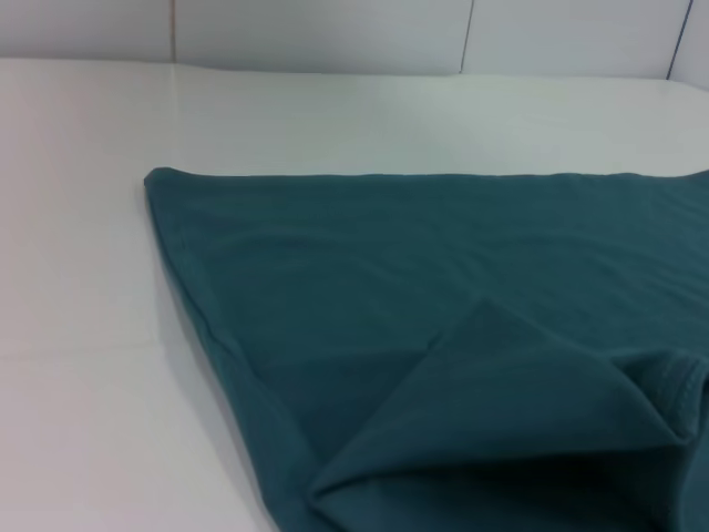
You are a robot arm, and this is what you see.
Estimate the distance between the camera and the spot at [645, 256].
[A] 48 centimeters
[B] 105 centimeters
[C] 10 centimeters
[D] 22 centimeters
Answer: [A]
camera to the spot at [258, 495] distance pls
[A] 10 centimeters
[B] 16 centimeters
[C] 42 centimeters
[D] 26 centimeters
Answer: [D]
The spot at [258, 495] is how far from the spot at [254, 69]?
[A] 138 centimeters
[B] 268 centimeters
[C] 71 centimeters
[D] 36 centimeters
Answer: [C]
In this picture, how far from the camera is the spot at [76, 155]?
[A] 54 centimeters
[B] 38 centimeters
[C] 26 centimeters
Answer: [A]
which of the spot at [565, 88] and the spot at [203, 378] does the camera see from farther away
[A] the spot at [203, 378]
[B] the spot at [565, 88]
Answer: [B]
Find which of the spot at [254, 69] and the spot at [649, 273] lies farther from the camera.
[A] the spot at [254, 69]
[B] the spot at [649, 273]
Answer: [A]
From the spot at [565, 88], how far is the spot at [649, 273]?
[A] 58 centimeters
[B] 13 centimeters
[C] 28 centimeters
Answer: [A]
